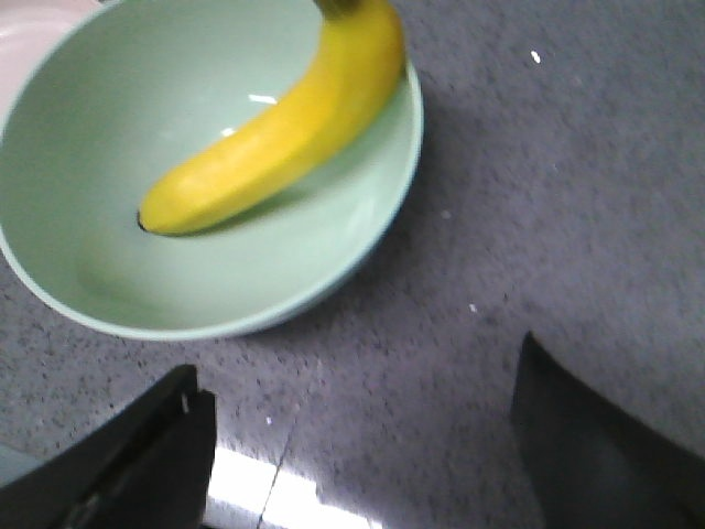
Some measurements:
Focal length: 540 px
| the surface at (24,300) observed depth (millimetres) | 326 |
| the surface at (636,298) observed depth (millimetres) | 292 |
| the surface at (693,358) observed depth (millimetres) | 279 |
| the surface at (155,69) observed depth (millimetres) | 308 |
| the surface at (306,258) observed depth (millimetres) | 296 |
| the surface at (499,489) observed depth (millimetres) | 267 |
